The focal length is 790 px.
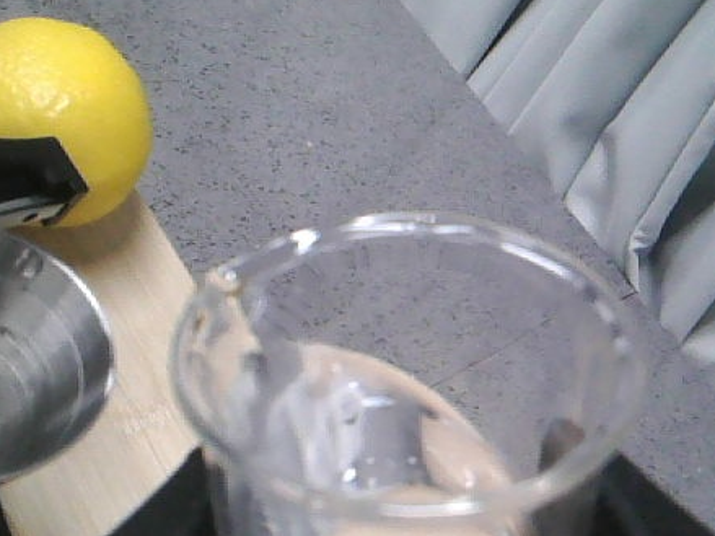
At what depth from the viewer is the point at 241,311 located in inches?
3.74

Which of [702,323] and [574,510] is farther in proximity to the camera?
[702,323]

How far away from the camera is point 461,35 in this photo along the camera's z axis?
59.3 cm

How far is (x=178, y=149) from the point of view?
1.260 ft

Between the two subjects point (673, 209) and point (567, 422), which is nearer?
point (567, 422)

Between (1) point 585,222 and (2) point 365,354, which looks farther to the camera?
(1) point 585,222

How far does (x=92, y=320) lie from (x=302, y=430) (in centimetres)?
5.8

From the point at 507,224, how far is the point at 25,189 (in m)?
0.332

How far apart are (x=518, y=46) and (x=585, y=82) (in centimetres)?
6.8

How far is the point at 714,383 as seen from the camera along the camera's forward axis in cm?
50.2

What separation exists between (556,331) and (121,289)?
0.210 m

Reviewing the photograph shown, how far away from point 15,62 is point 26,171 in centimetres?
5.0

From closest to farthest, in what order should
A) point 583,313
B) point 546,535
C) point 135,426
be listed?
1. point 546,535
2. point 583,313
3. point 135,426

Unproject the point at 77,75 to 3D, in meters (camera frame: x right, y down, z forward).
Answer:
(-0.086, -0.059, 0.253)

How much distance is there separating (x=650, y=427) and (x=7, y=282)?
384 millimetres

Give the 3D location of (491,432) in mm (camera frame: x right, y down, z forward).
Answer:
(19, 23, 113)

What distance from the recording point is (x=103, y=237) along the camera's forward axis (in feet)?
1.000

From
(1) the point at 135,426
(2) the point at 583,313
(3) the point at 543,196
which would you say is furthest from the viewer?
(3) the point at 543,196

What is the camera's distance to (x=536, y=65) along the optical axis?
55.0 centimetres

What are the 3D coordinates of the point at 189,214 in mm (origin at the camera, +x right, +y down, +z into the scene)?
(-74, -24, 361)

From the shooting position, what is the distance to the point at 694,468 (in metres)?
0.438

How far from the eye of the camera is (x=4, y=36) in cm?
25.9

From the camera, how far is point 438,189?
482 millimetres
